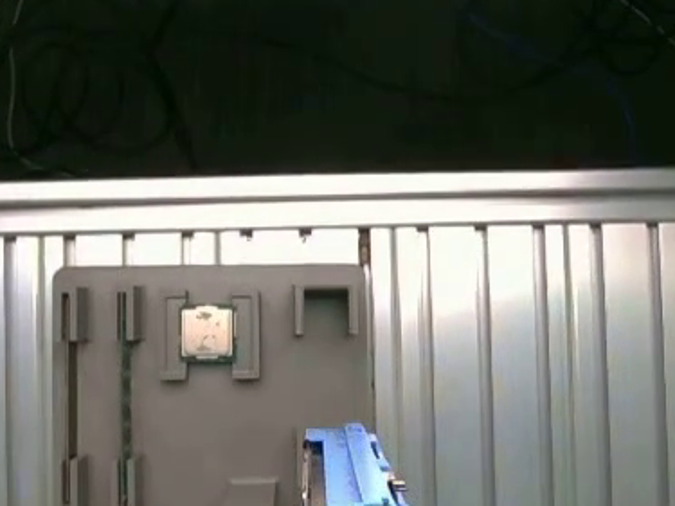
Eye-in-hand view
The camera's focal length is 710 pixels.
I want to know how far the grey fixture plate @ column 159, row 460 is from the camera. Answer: about 45.5 cm
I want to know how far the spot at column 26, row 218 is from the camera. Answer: about 47.8 cm
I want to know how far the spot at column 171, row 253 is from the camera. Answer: about 47.9 cm
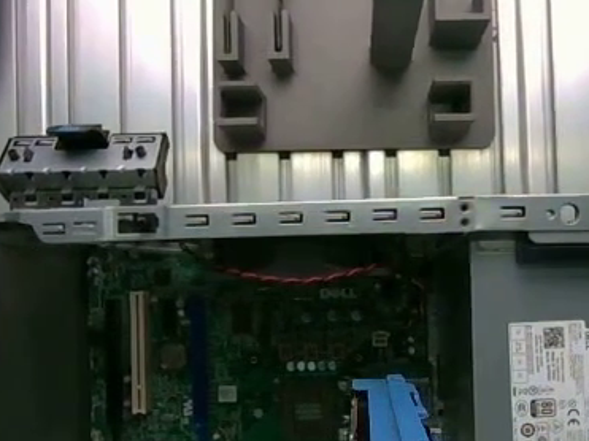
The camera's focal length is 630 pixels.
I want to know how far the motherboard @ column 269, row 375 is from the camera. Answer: about 44.5 cm
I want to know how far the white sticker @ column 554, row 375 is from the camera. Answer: about 28.9 cm
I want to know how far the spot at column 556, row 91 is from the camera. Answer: about 46.2 cm
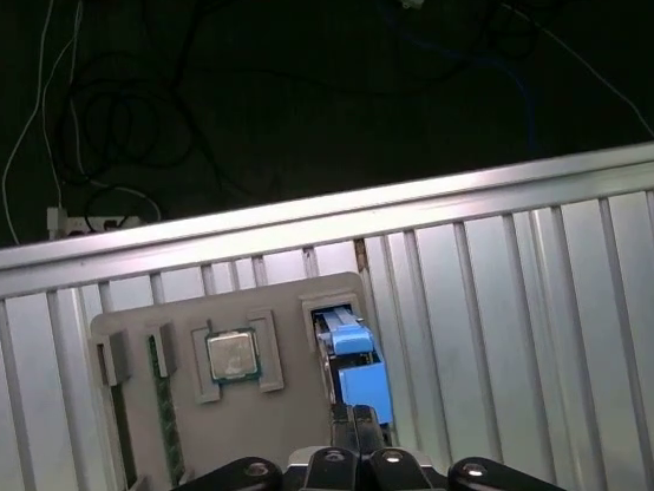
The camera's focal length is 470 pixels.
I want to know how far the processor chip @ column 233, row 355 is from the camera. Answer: about 33.8 cm
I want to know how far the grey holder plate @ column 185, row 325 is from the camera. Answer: about 34.5 cm
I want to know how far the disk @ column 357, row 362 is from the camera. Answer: about 20.5 cm
